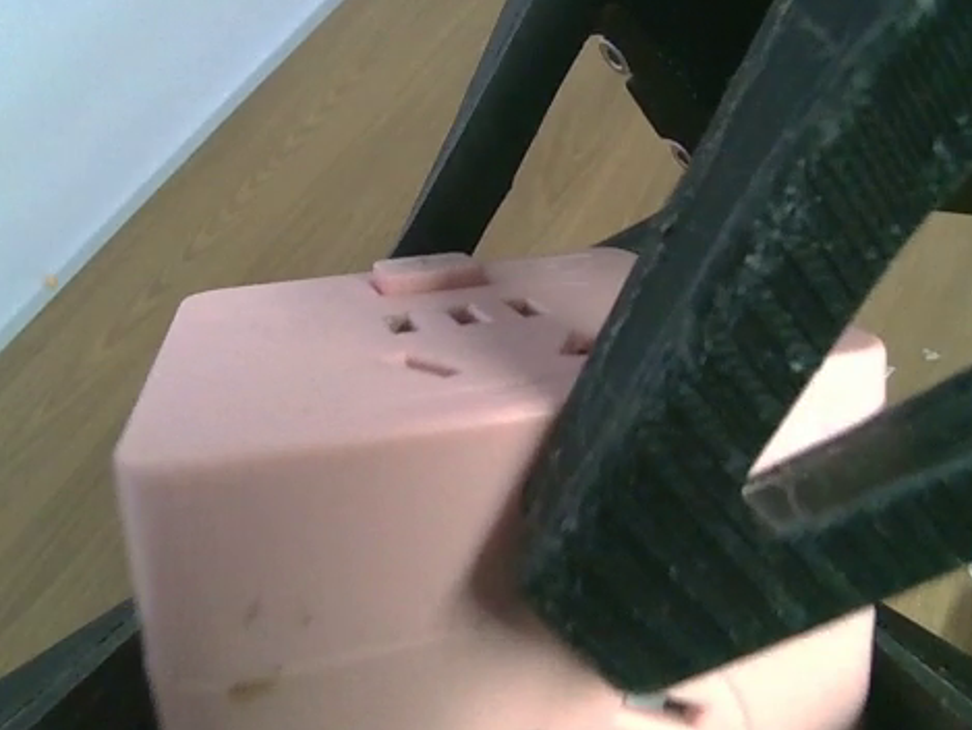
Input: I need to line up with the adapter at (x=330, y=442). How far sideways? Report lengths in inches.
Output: left 0.4
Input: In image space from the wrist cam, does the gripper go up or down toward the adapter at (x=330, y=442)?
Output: up
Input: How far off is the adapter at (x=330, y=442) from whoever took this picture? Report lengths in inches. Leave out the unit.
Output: 2.2
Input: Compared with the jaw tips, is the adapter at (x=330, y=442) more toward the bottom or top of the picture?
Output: top
